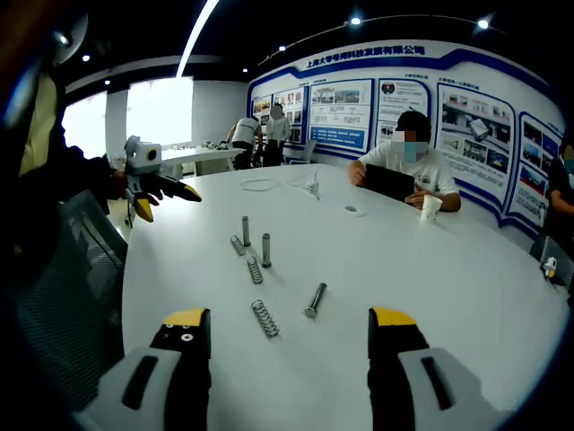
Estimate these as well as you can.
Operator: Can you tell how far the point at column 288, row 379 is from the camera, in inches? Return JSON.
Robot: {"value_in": 5.5}
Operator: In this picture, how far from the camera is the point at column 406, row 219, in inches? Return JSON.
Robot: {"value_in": 20.6}
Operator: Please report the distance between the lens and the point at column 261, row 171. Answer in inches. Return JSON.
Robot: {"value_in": 38.3}
